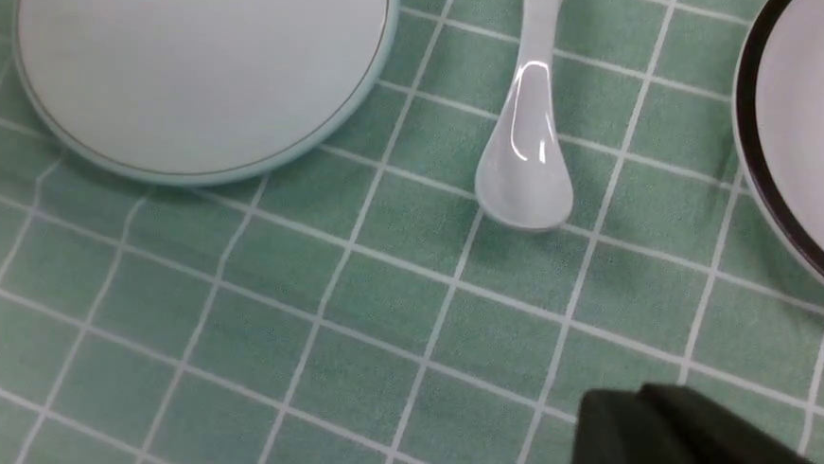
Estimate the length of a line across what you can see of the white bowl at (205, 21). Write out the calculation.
Actual size: about 17.8 cm
Edge pixels: (17, 28), (394, 28)
Size in pixels = 394 - 17 = 377 px
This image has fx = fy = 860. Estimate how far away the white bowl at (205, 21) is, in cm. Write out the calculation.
Depth = focal length * actual size / size in pixels = 860 * 17.8 / 377 = 40.6 cm
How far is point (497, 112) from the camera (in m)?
0.387
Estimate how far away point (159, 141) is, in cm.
38.6
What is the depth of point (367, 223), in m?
0.378
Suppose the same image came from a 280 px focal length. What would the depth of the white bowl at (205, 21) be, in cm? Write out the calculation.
Depth = focal length * actual size / size in pixels = 280 * 17.8 / 377 = 13.2 cm
